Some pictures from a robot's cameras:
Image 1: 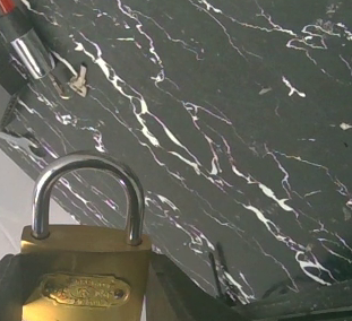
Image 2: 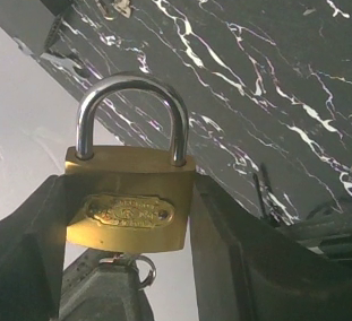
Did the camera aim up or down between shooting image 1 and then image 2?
down
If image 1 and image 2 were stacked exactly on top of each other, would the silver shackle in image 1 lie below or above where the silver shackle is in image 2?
below
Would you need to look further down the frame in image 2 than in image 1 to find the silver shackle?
no
